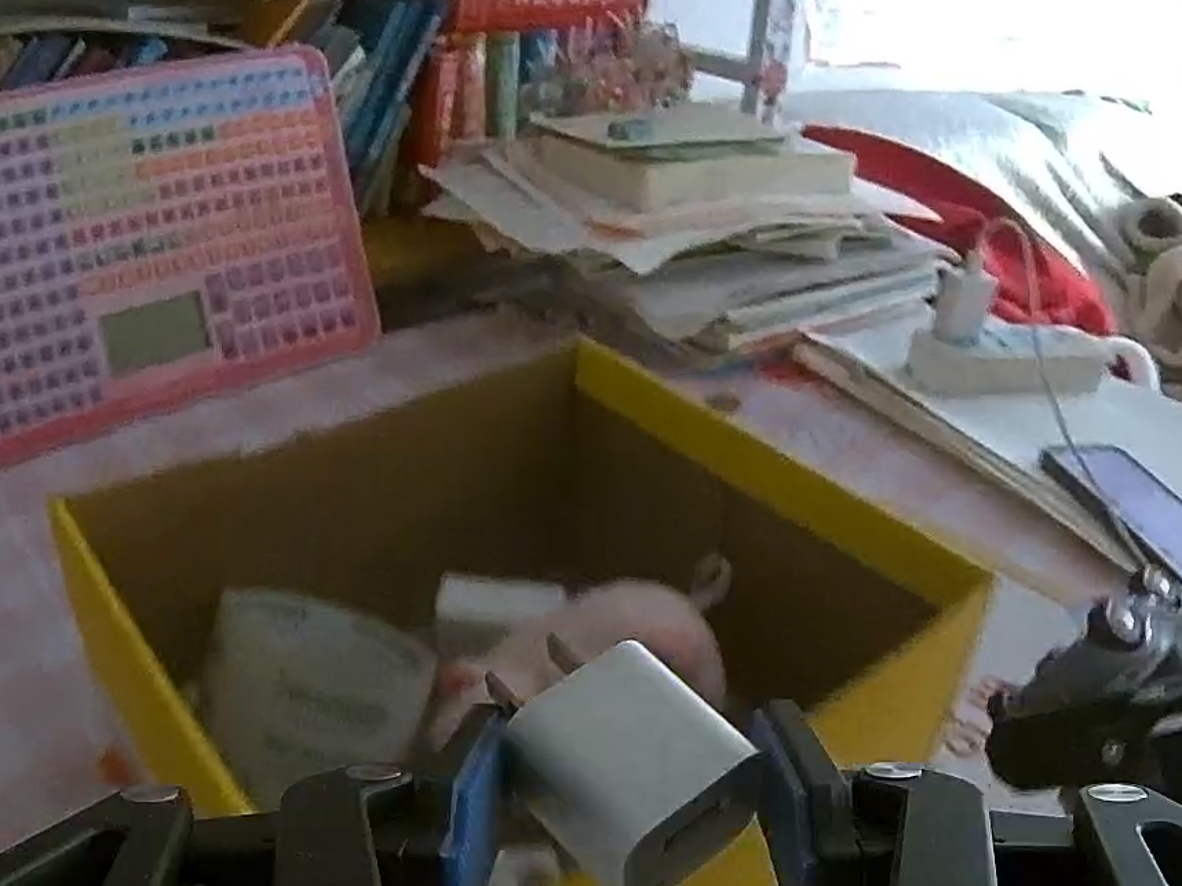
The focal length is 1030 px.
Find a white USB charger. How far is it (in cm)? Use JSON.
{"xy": [638, 791], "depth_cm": 12.4}
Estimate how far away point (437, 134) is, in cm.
77.7
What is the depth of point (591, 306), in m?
0.79
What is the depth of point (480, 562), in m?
0.47
